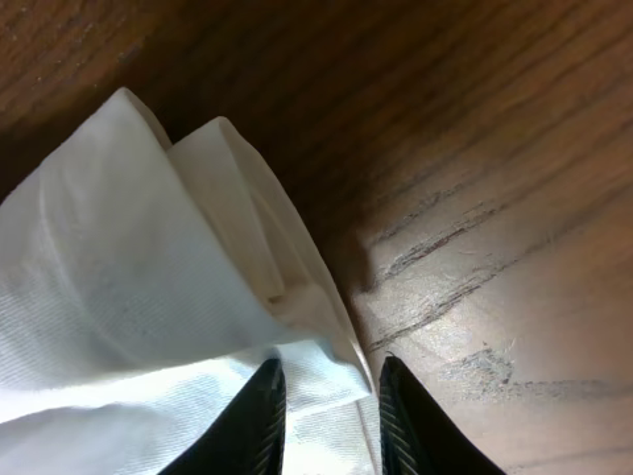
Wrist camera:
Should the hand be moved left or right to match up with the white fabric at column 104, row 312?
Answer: left
